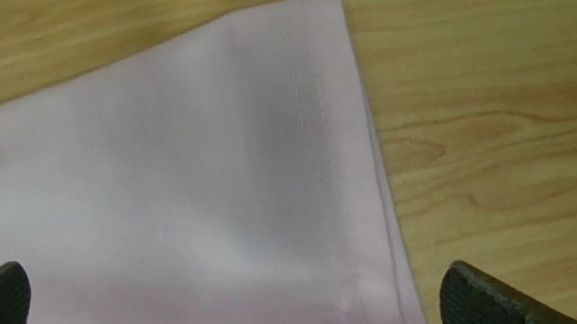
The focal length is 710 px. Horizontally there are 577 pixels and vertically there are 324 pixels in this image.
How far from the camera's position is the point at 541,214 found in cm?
22.8

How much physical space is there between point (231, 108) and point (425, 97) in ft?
0.196

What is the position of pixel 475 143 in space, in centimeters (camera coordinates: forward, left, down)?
(22.5, -5.7, -0.6)

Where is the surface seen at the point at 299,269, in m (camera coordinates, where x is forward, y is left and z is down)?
(0.222, -0.003, 0.034)

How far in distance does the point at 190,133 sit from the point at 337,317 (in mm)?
74

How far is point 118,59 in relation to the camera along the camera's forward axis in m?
0.212

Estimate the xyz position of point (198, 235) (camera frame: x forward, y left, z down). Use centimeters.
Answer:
(21.8, 2.8, 2.3)

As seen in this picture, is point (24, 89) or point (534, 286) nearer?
point (24, 89)

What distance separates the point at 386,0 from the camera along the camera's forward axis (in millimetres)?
219

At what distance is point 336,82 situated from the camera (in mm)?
219

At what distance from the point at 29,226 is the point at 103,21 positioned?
6.7 cm

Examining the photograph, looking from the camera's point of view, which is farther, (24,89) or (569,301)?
(569,301)

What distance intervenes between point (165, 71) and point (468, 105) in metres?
0.094

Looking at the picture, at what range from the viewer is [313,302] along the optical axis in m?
0.224

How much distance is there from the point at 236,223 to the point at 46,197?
59 millimetres

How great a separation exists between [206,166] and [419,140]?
66mm

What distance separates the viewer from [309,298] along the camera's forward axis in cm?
22.3

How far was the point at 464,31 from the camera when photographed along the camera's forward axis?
222 mm

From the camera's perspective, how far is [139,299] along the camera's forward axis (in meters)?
0.218

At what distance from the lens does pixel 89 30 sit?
210mm
